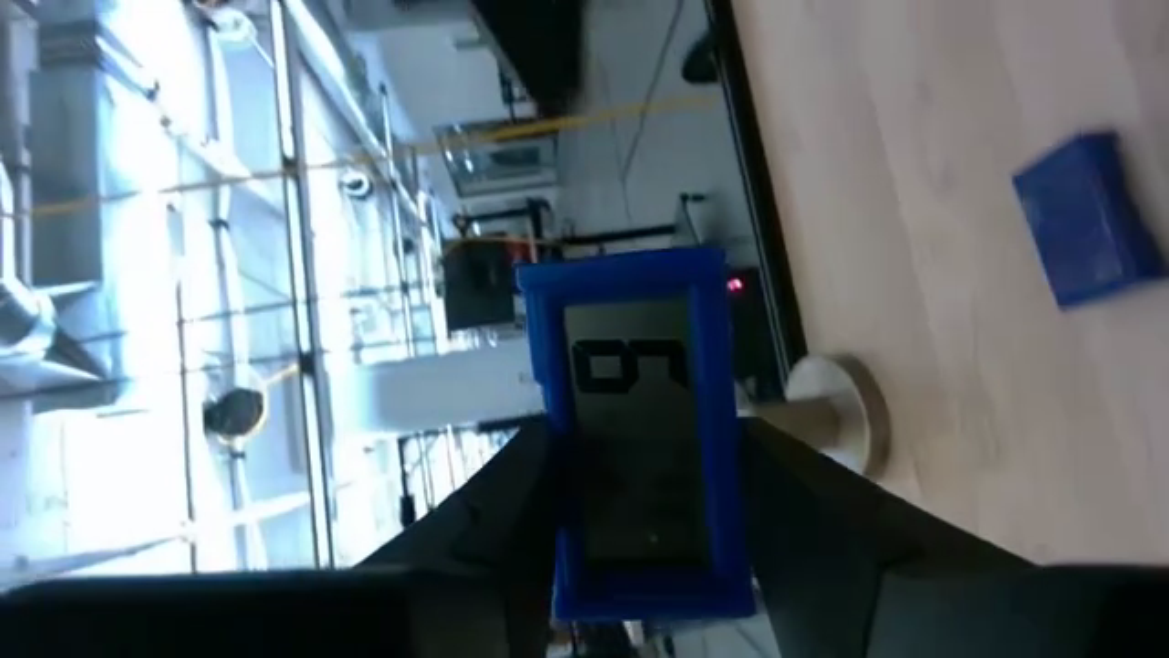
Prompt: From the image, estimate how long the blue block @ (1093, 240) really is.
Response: 5.9 cm

